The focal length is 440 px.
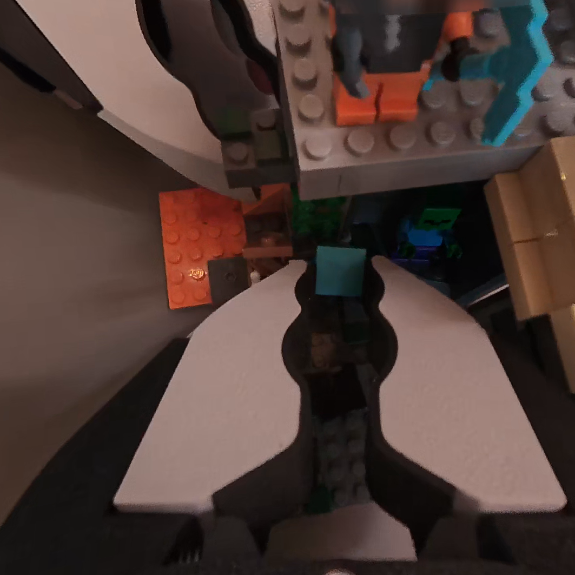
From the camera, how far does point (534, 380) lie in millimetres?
78

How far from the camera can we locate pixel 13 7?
0.391 ft

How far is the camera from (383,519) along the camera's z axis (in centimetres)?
15.5

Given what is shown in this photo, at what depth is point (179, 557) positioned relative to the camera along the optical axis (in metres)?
0.062

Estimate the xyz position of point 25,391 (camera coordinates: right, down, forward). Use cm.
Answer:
(-9.2, 3.7, 16.9)

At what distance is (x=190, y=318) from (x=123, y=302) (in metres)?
0.026

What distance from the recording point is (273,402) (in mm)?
80

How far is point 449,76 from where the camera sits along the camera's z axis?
0.247ft

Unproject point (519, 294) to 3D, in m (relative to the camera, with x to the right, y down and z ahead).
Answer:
(0.049, 0.001, 0.086)

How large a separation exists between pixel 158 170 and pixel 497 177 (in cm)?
14.0

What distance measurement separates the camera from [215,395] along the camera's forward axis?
0.083m

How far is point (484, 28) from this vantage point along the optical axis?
79 millimetres

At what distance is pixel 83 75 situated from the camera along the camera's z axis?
12.8cm

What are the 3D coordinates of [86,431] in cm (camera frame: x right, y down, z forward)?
(-3.3, 2.4, 7.8)
